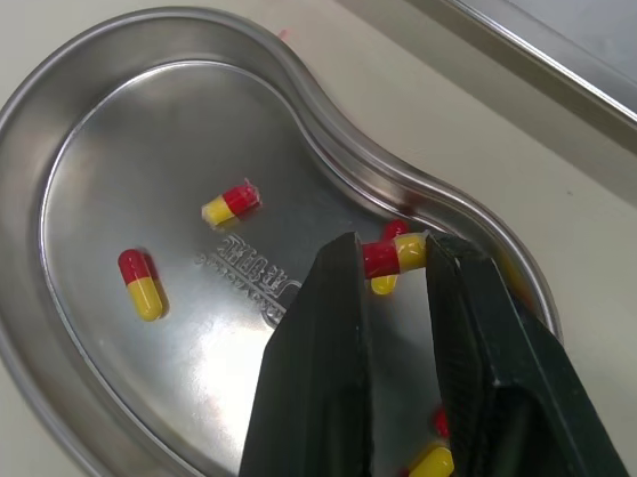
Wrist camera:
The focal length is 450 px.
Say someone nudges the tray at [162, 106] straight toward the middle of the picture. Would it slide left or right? right
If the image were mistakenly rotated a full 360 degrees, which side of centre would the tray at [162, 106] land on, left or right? left
